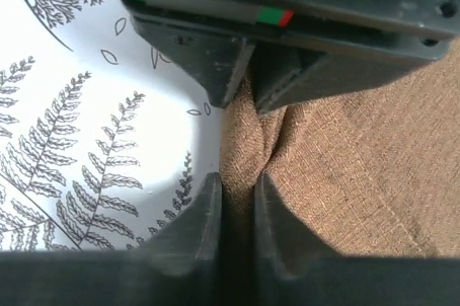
remaining stroke from fingertips to the cloth at column 442, row 162 = 38mm
the cloth at column 442, row 162 lateral side relative to the gripper = right
